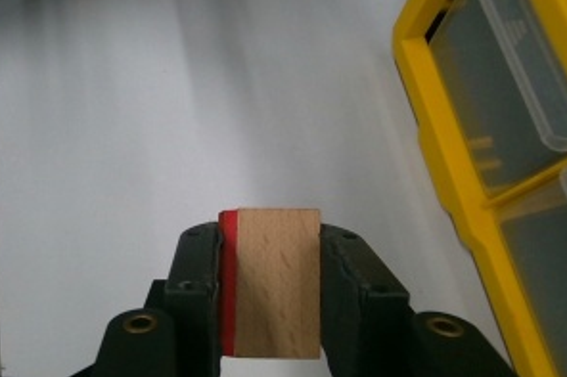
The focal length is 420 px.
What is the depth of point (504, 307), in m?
0.234
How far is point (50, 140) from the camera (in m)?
0.285
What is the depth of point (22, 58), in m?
0.301
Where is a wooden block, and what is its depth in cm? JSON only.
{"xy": [269, 255], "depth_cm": 8.1}
